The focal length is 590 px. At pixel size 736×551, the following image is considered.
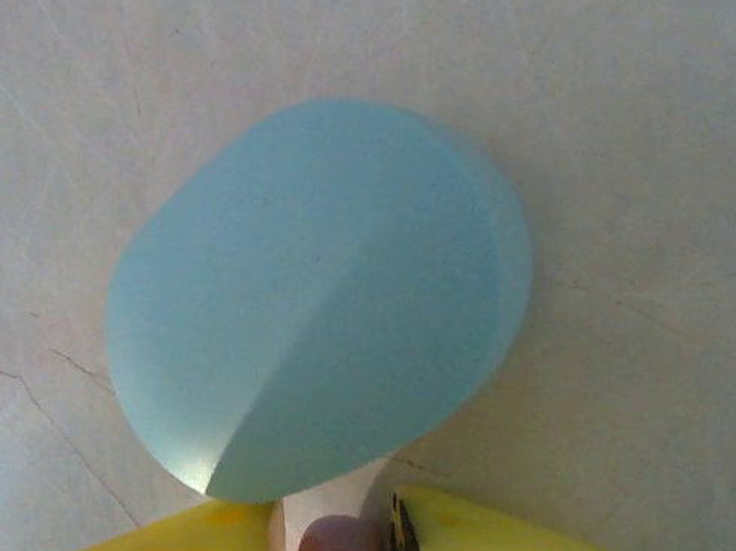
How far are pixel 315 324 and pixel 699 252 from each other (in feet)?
0.148

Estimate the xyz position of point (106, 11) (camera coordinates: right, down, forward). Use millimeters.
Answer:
(-47, -47, 104)

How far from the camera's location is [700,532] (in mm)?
74

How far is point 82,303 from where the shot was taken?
0.117 meters

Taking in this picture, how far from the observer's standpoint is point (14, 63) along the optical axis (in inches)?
4.58

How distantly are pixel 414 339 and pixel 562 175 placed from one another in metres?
0.031

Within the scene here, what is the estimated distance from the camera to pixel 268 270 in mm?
66

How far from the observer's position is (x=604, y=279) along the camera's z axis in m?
0.075

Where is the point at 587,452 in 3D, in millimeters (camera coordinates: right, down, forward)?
(29, 23, 79)

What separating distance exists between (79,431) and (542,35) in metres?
0.116

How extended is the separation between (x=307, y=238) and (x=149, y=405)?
0.113 ft

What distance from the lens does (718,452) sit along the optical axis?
72 millimetres

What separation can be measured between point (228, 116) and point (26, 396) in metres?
0.085

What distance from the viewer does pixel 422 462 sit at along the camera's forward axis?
8.9cm

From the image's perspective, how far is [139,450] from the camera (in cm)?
11.6

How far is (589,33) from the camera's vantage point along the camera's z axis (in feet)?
0.237

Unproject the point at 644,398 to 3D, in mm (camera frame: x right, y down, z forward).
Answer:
(34, 15, 75)

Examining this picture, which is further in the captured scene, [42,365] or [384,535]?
[42,365]

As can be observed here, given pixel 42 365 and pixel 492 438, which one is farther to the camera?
pixel 42 365

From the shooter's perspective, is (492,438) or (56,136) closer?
(492,438)

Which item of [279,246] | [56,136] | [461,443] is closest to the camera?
[279,246]

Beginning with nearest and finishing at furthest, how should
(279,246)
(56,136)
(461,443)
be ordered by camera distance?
(279,246)
(461,443)
(56,136)

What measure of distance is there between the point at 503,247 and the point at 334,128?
0.82 inches
